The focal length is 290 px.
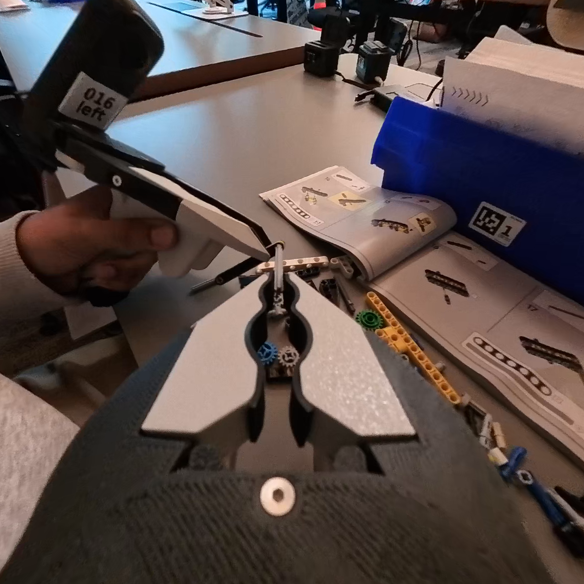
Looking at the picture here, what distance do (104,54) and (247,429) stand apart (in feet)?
0.765

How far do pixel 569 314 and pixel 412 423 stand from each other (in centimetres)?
26.6

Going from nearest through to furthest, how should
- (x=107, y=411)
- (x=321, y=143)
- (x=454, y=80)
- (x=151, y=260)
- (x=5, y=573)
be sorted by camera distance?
1. (x=5, y=573)
2. (x=107, y=411)
3. (x=151, y=260)
4. (x=454, y=80)
5. (x=321, y=143)

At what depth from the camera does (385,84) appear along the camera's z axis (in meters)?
0.619

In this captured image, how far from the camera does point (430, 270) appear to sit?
0.889 feet

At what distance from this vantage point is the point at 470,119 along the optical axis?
10.05 inches

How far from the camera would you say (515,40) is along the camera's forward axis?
0.251 meters

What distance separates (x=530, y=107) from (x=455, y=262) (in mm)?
123

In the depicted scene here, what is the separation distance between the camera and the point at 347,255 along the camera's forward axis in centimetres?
28.2

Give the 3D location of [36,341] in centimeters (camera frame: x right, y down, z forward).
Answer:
(-90.1, 17.3, 95.2)

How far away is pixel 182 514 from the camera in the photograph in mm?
46

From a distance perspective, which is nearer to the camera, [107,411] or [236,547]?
[236,547]

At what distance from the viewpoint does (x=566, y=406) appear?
7.66 inches

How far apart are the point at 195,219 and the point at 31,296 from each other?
0.143 metres

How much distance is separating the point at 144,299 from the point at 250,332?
20.0cm

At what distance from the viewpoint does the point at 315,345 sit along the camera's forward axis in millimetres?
89

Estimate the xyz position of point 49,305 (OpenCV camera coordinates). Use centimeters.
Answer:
(-19.1, 1.1, 21.4)

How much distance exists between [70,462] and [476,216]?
338 millimetres

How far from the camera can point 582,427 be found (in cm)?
18.6

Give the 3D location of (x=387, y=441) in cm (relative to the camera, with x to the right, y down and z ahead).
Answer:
(2.1, 3.3, 6.3)

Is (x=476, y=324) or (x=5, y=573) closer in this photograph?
(x=5, y=573)

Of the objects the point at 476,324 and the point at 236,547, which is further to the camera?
the point at 476,324

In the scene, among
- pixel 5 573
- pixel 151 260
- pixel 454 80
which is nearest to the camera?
pixel 5 573
